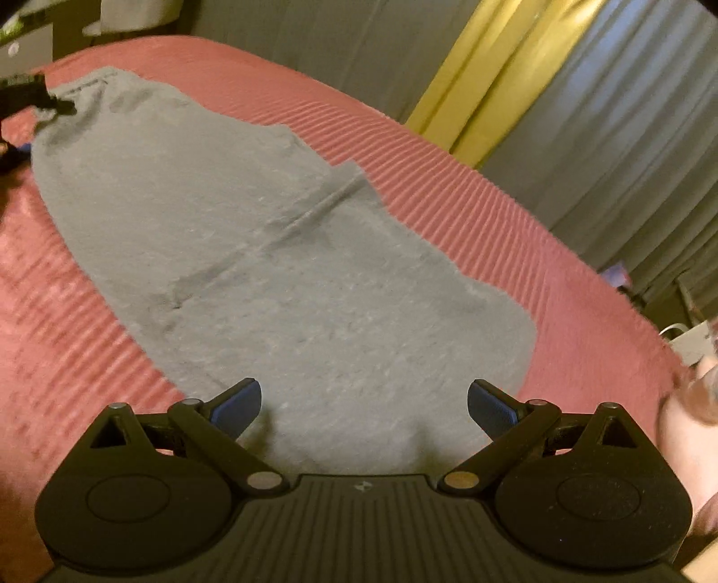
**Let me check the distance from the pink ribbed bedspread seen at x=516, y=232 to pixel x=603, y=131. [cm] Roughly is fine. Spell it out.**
eighty-five centimetres

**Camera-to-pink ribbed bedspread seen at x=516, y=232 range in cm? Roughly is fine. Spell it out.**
forty-nine centimetres

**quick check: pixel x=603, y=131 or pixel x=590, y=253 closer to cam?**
pixel x=603, y=131

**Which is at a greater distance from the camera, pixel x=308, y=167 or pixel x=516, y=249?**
pixel x=516, y=249

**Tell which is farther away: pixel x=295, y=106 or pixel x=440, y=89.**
pixel x=440, y=89

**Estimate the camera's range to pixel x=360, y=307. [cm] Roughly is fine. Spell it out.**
twenty-five centimetres

